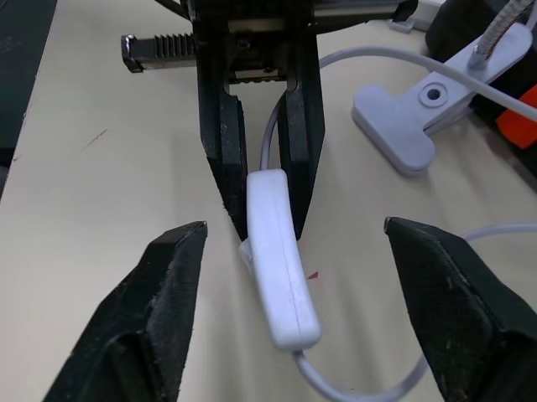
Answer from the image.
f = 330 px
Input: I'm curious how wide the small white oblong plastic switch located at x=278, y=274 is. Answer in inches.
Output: 0.5in.
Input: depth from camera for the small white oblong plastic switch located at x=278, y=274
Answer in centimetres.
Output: 8.9cm.
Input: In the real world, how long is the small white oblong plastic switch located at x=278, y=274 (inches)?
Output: 2.1in.
